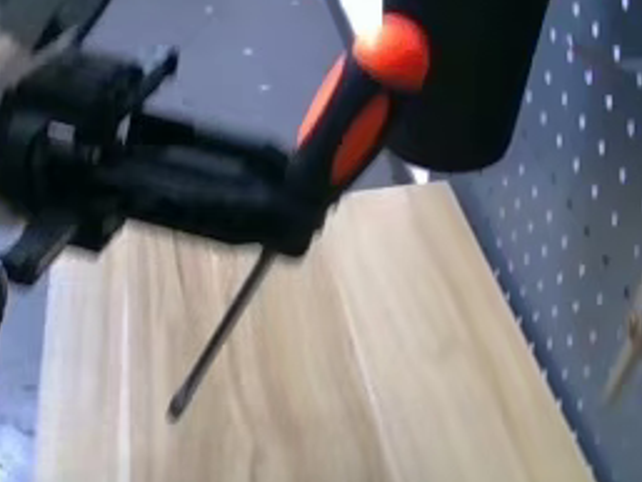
For pixel column 1, row 211 and pixel column 478, row 146, whose distance to the camera is larger?
pixel column 478, row 146

Which is nearer in depth, pixel column 43, row 53 or pixel column 625, row 36?
pixel column 43, row 53

Find which of pixel column 43, row 208 and pixel column 500, row 430 lies farther from the camera.
pixel column 500, row 430

Distance between pixel column 43, row 208 and pixel column 478, row 146 please
19.5 cm

How far from the camera would you say pixel column 448, row 11 is?
38.0 cm

Between pixel column 1, row 211 and pixel column 500, row 430, what's the distance?
30.0 cm

